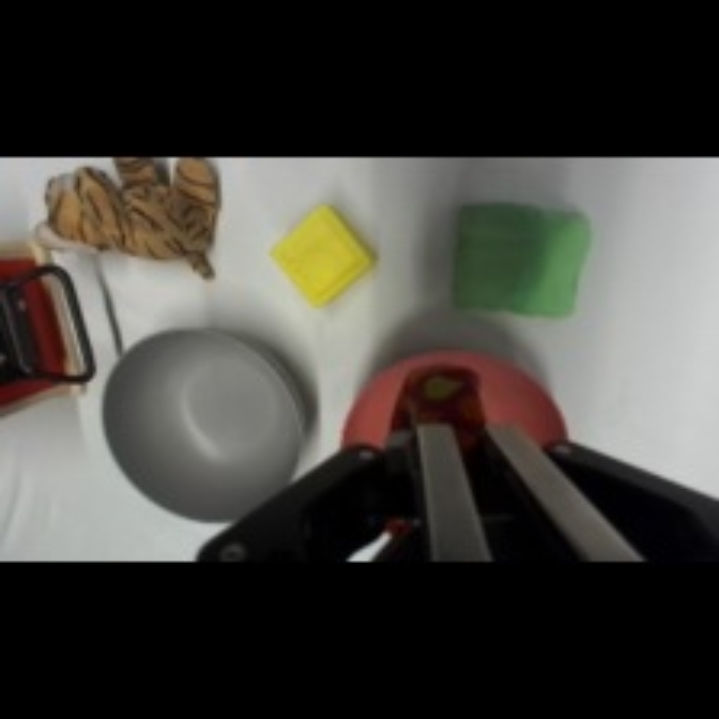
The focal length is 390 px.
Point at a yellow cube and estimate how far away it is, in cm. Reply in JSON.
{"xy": [322, 255], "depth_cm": 28.3}
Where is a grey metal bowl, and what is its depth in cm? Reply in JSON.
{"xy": [207, 428], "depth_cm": 38.3}
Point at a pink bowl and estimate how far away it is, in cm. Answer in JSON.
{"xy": [511, 396], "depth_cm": 31.6}
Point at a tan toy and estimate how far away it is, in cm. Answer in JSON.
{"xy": [149, 219], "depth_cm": 26.3}
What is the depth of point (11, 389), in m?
0.33
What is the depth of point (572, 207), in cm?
29.7
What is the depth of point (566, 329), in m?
0.32
